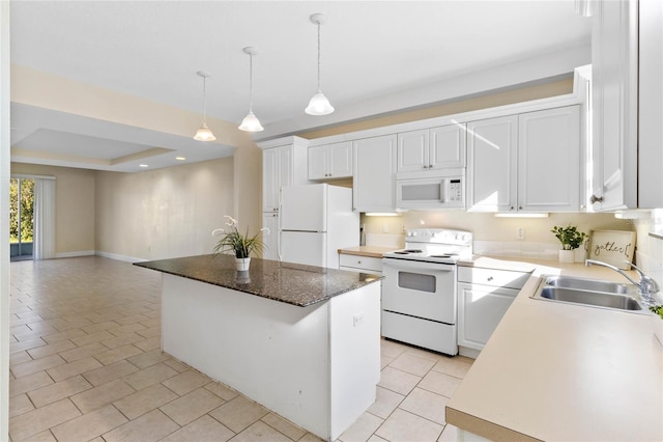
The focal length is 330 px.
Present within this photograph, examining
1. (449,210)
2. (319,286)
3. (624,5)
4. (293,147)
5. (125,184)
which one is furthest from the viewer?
(125,184)

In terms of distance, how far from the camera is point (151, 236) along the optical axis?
828cm

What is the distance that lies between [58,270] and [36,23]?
6.88 m

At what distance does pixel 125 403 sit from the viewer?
234 centimetres

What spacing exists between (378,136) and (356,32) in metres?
1.31

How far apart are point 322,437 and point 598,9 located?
2356mm

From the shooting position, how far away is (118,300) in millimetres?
5043

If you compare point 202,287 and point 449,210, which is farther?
point 449,210

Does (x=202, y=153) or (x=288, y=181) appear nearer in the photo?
(x=288, y=181)

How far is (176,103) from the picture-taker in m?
4.19

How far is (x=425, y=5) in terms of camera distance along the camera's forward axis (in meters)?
2.29

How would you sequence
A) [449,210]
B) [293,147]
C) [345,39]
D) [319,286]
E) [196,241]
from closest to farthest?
[319,286]
[345,39]
[449,210]
[293,147]
[196,241]

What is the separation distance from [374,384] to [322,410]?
52 centimetres

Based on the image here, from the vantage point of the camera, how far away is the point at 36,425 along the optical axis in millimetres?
2080

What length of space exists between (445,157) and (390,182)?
26.1 inches

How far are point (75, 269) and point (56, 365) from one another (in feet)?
19.4

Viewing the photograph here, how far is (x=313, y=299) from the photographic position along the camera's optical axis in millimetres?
1782

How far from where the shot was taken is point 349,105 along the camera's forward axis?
165 inches

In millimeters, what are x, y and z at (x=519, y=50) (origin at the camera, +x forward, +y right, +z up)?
(2846, 1636, 1483)

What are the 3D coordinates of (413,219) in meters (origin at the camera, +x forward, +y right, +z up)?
(3.88, 0.98, 0.02)

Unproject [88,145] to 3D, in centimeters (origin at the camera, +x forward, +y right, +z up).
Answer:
(651, -483, 149)

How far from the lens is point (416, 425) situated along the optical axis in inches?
82.0
